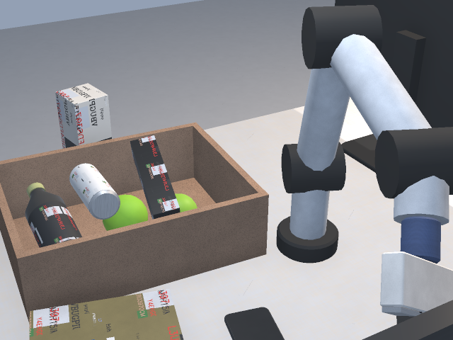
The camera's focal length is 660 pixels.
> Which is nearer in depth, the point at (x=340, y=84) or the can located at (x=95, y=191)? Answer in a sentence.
Of the point at (x=340, y=84) and the can located at (x=95, y=191), the shallower in depth is the point at (x=340, y=84).
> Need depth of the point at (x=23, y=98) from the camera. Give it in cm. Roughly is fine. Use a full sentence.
The distance from the camera to the point at (x=23, y=98) comes out to 403cm.
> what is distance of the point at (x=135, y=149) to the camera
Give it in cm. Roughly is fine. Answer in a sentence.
From where the picture was taken, the point at (x=135, y=149) is about 117cm away.
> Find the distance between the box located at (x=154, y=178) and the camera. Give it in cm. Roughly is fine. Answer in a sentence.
The box located at (x=154, y=178) has a depth from the camera of 113cm.
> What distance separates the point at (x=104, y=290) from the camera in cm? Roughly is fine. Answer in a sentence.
The distance from the camera to the point at (x=104, y=290) is 102cm.
